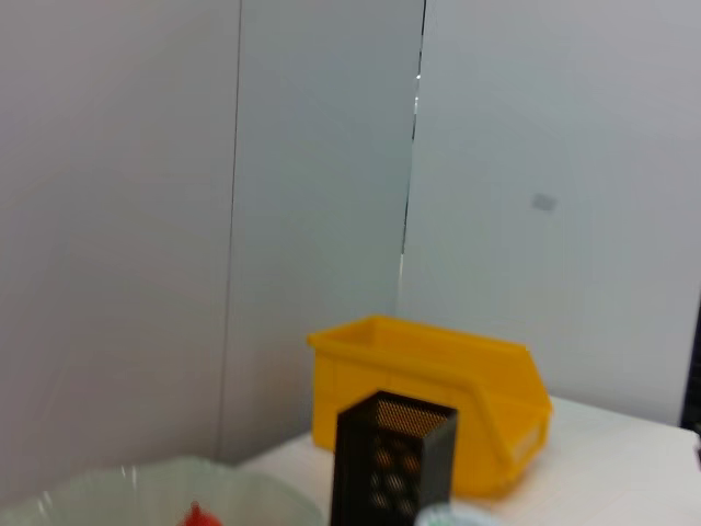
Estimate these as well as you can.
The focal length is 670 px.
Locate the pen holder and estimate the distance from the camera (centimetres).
(389, 461), 47 centimetres

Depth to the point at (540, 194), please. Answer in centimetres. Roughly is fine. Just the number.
89

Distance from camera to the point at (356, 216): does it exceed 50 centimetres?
yes

